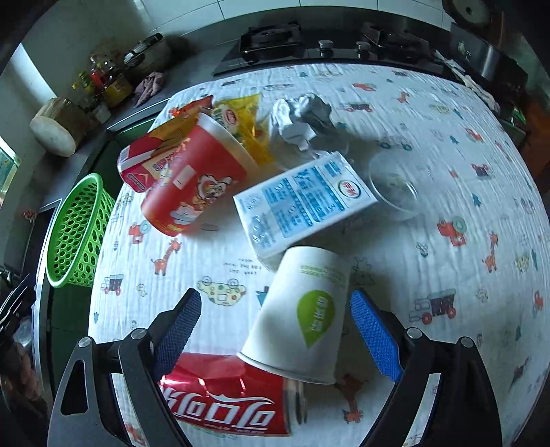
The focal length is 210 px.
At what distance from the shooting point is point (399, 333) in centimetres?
7.0

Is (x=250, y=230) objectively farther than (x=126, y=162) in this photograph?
No

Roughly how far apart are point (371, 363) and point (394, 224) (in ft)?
0.431

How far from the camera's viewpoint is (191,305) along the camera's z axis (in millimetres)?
99

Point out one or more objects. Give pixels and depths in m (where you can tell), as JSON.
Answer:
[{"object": "blue-and-white milk carton", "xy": [303, 203], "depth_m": 0.166}, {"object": "red noodle cup", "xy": [193, 179], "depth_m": 0.178}, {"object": "red cola can", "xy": [223, 399], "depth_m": 0.098}, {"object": "clear plastic cup", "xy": [395, 189]}, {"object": "white paper cup", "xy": [303, 316], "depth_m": 0.113}]

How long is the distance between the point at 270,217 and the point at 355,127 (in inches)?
7.39

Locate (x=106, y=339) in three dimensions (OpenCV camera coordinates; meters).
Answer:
(-0.228, 0.144, 0.192)

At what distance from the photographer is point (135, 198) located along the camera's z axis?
0.275m

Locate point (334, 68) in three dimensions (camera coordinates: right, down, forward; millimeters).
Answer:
(124, -342, 326)

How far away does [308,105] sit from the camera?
0.518ft

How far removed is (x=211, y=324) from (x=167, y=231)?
0.335ft

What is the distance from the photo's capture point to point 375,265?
174mm

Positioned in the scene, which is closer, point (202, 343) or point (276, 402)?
point (276, 402)

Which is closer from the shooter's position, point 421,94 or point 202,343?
point 202,343

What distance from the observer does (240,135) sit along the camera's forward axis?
7.84 inches

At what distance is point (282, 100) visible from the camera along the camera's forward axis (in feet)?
0.574

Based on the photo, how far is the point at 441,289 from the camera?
149mm

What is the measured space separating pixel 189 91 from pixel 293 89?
0.262 m
